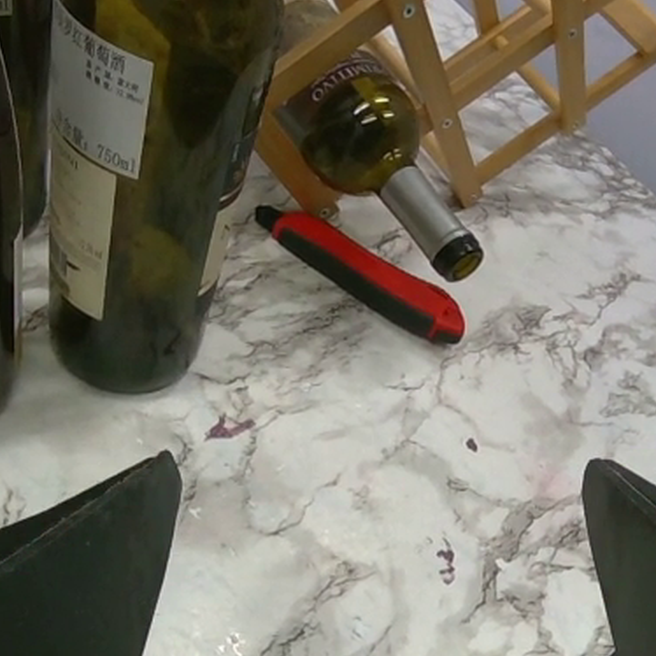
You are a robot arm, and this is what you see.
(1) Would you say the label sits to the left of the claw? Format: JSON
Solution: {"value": true}
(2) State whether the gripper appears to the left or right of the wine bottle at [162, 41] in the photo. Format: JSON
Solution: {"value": "right"}
